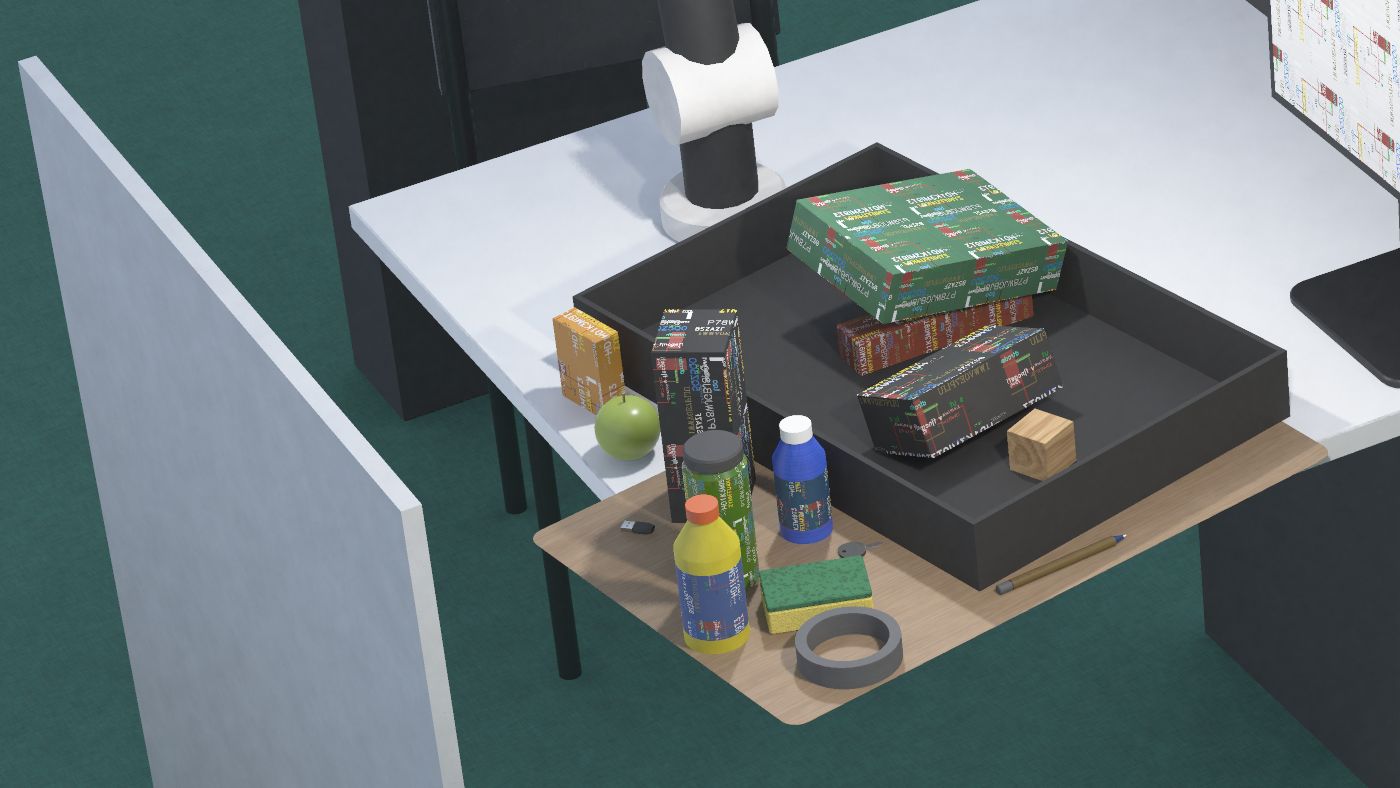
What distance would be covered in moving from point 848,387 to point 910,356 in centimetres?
7.6

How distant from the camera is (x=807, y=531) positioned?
5358mm

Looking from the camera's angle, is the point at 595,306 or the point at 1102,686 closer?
the point at 595,306

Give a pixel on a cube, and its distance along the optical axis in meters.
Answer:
(1041, 445), 5.386 meters

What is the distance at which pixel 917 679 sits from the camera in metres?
6.797

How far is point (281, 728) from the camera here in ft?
18.437

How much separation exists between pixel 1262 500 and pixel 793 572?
1392 millimetres

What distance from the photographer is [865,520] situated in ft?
17.645

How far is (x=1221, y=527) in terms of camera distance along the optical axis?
6676 millimetres

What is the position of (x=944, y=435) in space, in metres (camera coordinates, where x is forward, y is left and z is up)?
(5.410, -0.232, -0.039)

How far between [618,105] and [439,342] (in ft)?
1.264

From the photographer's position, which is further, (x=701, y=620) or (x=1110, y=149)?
(x=1110, y=149)

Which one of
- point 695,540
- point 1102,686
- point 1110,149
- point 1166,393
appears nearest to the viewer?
point 695,540

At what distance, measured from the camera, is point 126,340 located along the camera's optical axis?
570.0cm

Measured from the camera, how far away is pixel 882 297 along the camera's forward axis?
550.1 centimetres

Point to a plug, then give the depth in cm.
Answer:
[637, 527], 540.5 cm

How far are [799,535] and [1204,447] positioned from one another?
1.299 ft

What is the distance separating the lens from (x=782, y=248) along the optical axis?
19.027 ft

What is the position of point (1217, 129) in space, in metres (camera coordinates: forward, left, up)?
(5.942, -0.540, 0.276)
